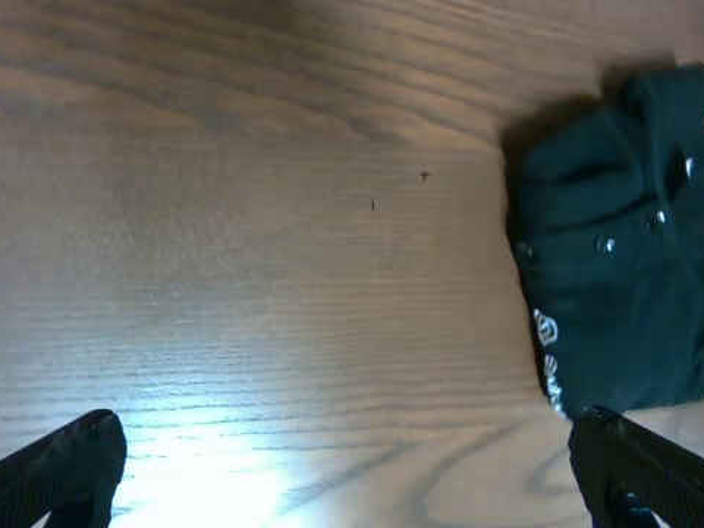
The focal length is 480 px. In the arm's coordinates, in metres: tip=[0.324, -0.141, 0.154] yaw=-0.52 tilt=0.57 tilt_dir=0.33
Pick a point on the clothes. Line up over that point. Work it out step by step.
Clothes: pixel (625, 250)
Spot straight below the gripper: (224, 317)
Offset right in the picture ≈ 0.223 m
Offset up in the picture ≈ 0.037 m
Picture right, in the arm's axes = (cos(yaw), sin(yaw)) = (cos(-0.52), sin(-0.52)) = (0.868, -0.497)
Picture up, in the arm's axes = (-sin(yaw), cos(yaw)) = (0.497, 0.868)
Move = offset right · picture right + offset up · picture up = 0.223 · (0.868, -0.497) + 0.037 · (0.497, 0.868) = (0.212, -0.079) m
Goal = tip + move = (0.324, -0.141) + (0.212, -0.079) = (0.536, -0.220) m
Distance to move = √(0.212² + (-0.079)²) = 0.226 m
Lined up before the move (within 0.02 m)? 0.226 ≥ 0.02, so no
